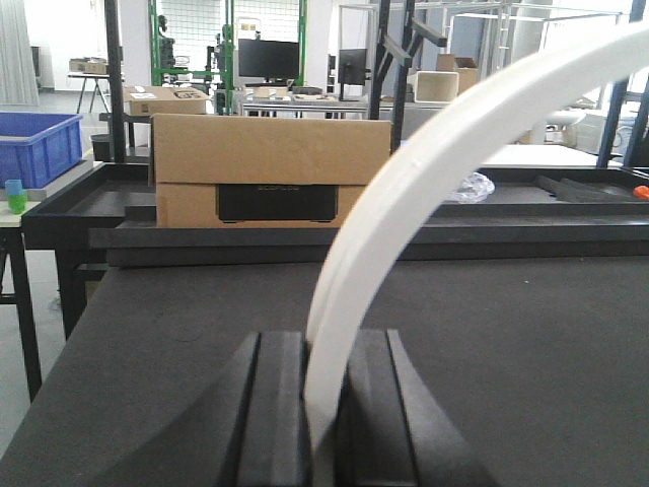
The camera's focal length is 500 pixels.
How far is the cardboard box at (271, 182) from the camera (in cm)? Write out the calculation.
True size ≈ 21.1 cm
Opposite edges: (271, 118), (271, 226)
Apparent size = 226 - 118 = 108 px
Distance = focal length · true size / apparent size = 500 · 21.1 / 108 = 97.7 cm
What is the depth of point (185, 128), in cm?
91.8
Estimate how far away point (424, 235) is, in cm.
102.2
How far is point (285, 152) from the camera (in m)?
0.96
